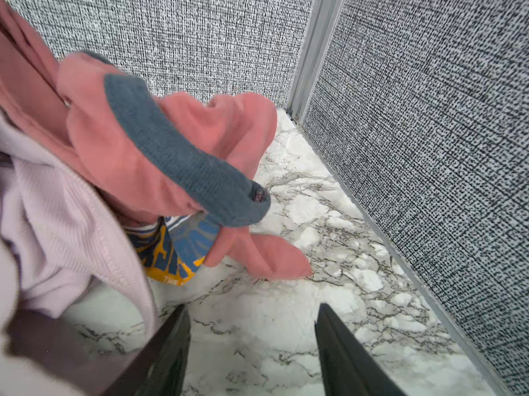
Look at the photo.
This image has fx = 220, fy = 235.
gripper tip distance to the cloth at [42, 84]: 17 centimeters.
